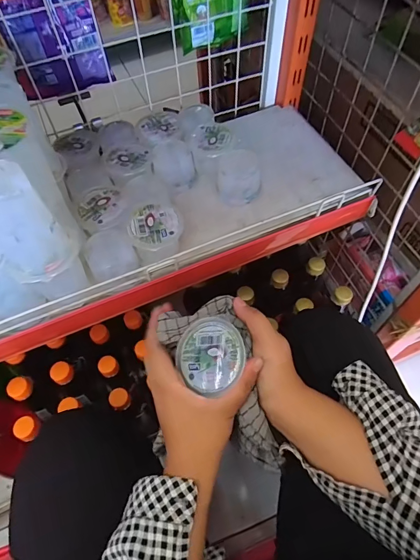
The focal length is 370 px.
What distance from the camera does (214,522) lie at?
95.8 centimetres

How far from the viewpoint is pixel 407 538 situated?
0.931 feet

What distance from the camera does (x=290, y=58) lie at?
21.93 inches

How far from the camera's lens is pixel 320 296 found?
70.8 centimetres

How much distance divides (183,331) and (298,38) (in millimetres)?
462

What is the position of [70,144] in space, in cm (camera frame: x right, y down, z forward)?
(-20.1, -19.4, 52.5)

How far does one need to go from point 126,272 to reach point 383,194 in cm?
41.0

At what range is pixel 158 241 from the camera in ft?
1.413

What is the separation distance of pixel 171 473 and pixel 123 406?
25.2 centimetres

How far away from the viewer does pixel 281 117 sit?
61.2cm

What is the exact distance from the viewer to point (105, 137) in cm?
52.9

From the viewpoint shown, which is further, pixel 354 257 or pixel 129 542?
pixel 354 257

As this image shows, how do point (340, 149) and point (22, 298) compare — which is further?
point (340, 149)

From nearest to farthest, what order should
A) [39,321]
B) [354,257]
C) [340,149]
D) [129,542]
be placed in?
1. [129,542]
2. [39,321]
3. [340,149]
4. [354,257]

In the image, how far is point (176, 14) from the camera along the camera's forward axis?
58.6 cm

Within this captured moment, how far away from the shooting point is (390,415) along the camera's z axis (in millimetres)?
318

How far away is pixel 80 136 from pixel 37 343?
324mm

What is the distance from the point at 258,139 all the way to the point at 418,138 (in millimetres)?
229

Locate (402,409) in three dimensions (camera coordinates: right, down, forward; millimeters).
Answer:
(170, 114, 323)

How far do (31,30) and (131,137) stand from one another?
19.0 centimetres

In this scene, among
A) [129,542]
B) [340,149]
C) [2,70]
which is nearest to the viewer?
[129,542]

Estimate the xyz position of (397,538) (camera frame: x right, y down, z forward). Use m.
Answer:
(0.149, 0.206, 0.291)

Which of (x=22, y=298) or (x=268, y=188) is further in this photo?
(x=268, y=188)
